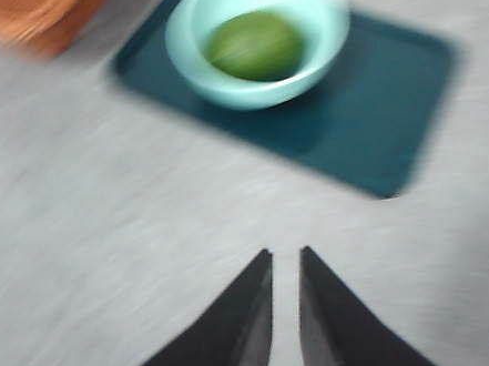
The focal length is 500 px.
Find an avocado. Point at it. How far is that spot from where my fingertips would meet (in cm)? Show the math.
Where the fingertips would meet: pixel (287, 265), depth ≈ 12.3 cm
Avocado: pixel (255, 46), depth ≈ 36.6 cm
Ahead = object depth - fingertip depth = 36.6 - 12.3 = 24.3 cm
Right of the fingertips ≈ -2.2 cm
Down from the fingertips ≈ -10.2 cm
Straight-line distance = √(ahead² + right² + down²) = √(24.3² + (-2.2)² + (-10.2)²) = 26.4 cm
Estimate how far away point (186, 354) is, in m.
0.077
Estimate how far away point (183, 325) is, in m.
0.321
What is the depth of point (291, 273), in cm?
33.8
